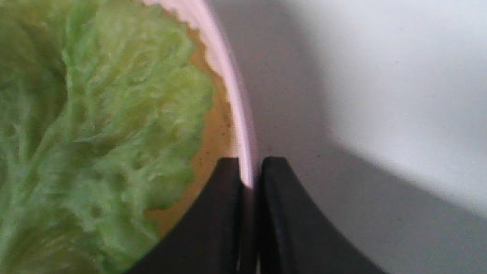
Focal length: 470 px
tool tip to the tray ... 9.0 centimetres
